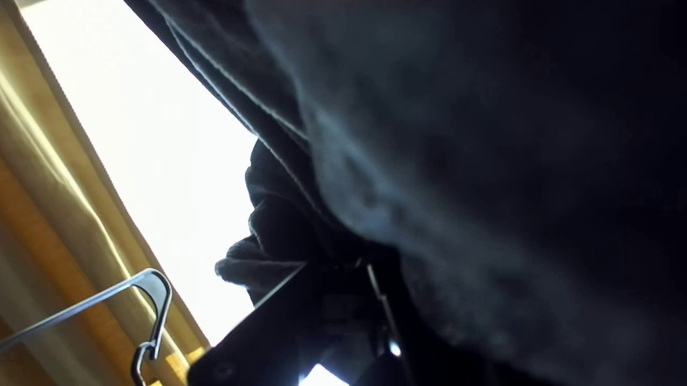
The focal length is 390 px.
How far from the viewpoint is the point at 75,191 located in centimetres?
69.1

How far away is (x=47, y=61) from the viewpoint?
29.77 inches

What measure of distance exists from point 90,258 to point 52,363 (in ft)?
0.593

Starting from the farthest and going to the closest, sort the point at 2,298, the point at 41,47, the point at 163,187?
the point at 163,187
the point at 41,47
the point at 2,298

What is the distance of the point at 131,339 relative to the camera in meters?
0.735

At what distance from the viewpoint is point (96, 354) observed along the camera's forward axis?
0.723 meters

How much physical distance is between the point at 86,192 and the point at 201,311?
357 millimetres

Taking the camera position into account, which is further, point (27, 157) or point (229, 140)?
point (229, 140)

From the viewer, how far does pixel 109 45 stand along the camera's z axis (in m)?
0.908

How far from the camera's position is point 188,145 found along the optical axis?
94.2 centimetres

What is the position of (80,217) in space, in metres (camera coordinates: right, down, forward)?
(-0.464, 0.041, 0.689)

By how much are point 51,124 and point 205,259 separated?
411mm

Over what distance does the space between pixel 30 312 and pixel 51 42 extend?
606 millimetres

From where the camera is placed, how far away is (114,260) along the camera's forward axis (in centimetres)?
70.5

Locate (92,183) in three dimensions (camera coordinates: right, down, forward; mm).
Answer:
(-490, -22, 761)

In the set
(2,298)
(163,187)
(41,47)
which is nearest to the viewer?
(2,298)

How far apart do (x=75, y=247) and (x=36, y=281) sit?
0.260 feet

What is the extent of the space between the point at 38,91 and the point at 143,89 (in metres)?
0.218

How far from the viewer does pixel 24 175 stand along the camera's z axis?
26.10 inches

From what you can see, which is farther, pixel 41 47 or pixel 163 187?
pixel 163 187

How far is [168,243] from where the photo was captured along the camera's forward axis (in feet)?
2.944

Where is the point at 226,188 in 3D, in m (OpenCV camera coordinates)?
(-0.293, -0.013, 0.962)
